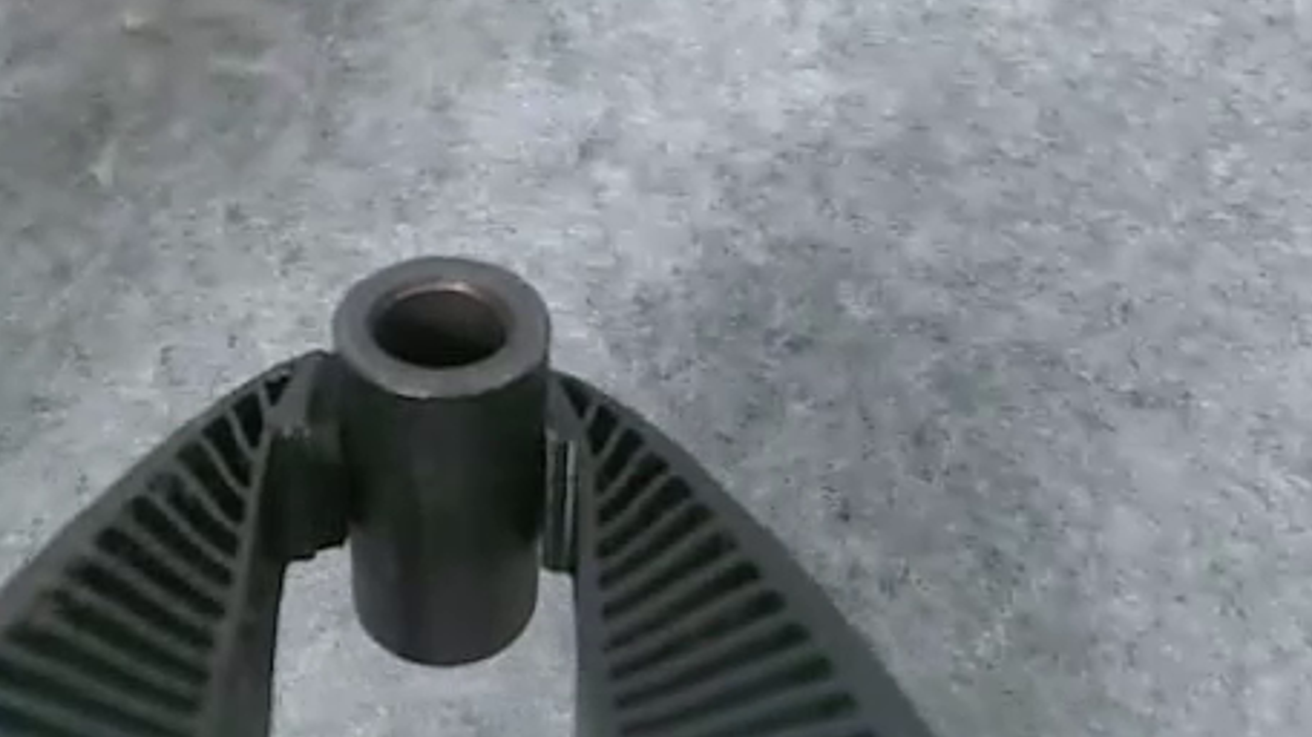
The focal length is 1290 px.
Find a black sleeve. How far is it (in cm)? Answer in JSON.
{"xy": [441, 464], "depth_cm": 11.5}
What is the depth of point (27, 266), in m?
0.249
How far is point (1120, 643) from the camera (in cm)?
21.6
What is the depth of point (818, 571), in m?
0.222
